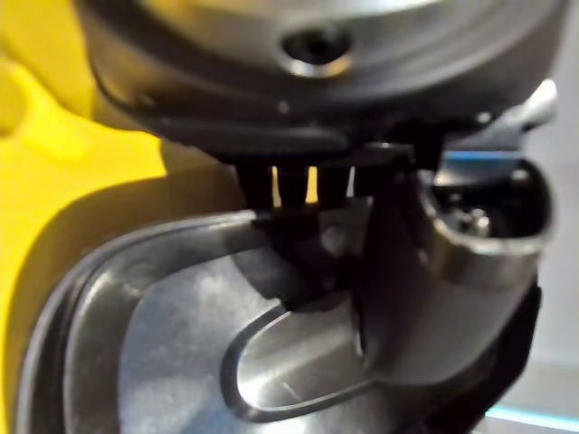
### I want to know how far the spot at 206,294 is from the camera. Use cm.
9.3cm

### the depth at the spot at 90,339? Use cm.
7.0cm

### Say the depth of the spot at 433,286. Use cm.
6.7cm

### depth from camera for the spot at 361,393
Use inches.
4.6in

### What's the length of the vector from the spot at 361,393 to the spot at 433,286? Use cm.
7.4cm

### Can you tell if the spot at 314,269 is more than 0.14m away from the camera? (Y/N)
N

